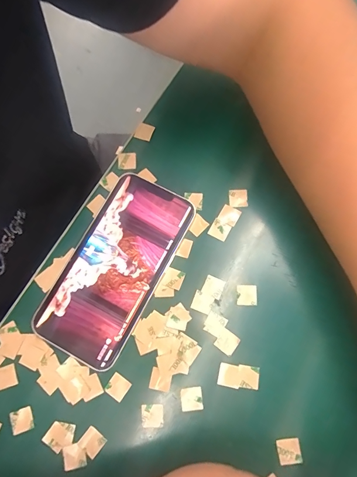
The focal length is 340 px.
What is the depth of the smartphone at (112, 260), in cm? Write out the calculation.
Opposite edges: (165, 188), (68, 354)
True size across the line of sight ≈ 15.1 cm
Apparent size = sqrt((165 - 68)^2 + (354 - 188)^2) = 192 px
Depth = focal length * true size / apparent size = 340 * 15.1 / 192 = 26.7 cm
